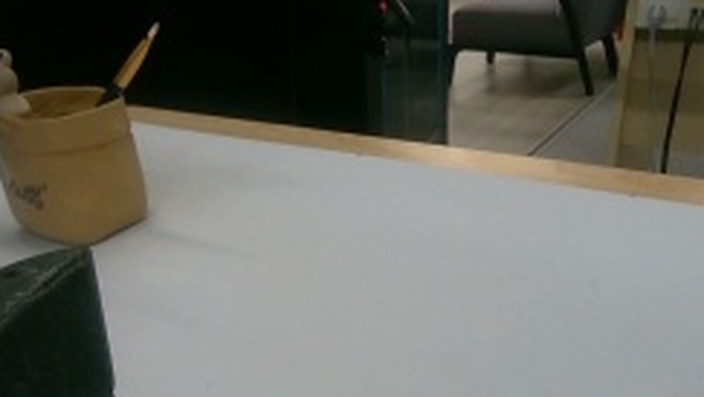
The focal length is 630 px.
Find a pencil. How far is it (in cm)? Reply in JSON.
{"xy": [114, 91], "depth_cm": 36.1}
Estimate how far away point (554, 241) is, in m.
0.349
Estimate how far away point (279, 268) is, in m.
0.341
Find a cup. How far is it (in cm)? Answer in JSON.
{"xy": [68, 152], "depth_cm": 34.5}
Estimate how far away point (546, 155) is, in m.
2.532
